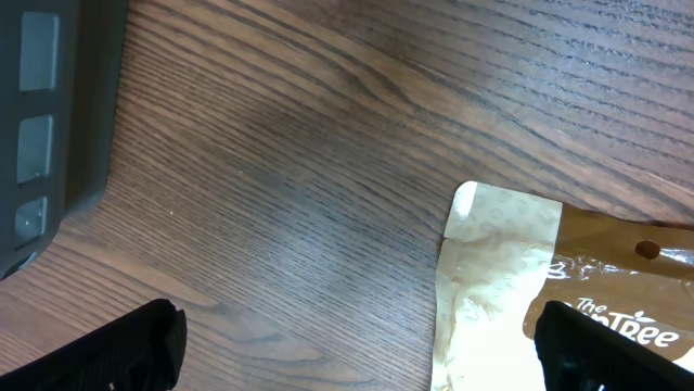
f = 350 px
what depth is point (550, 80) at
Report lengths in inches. 5.5 in.
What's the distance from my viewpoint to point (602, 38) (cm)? 13.0 cm.
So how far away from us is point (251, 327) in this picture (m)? 0.214 m.
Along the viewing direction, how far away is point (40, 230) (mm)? 150 mm.
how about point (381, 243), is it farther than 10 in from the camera No.
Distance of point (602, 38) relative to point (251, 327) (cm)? 22.4 cm.
